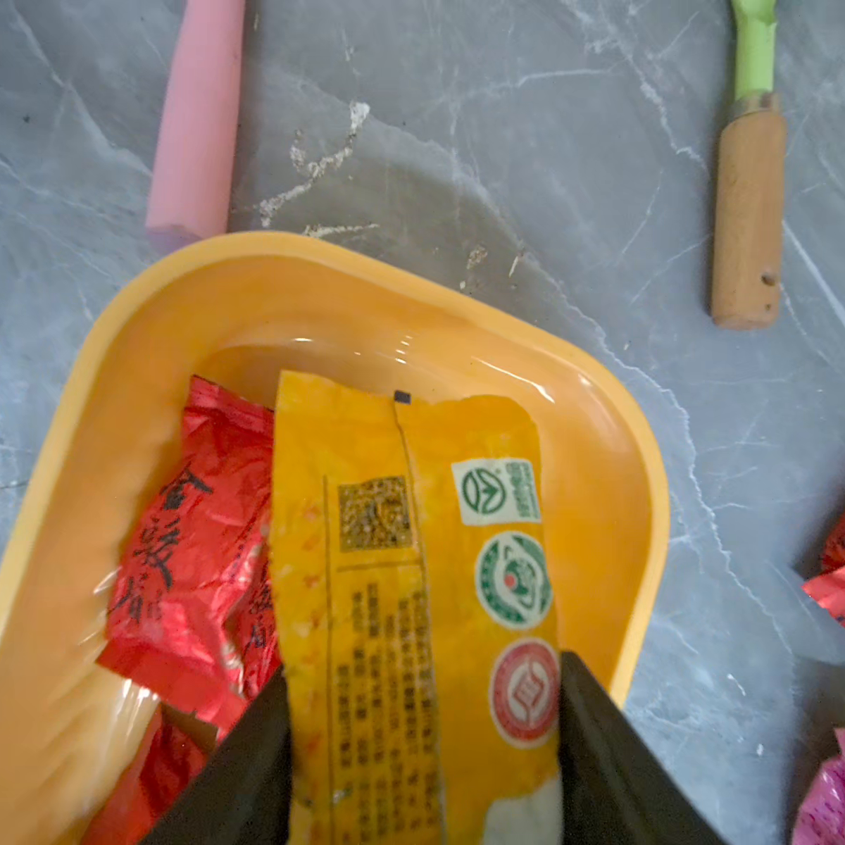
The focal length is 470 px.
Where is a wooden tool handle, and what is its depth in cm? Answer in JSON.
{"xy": [746, 244], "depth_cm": 18.9}
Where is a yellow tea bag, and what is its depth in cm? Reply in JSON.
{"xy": [408, 561], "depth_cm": 7.7}
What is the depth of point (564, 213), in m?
0.20
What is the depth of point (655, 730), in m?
0.21
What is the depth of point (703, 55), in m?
0.21
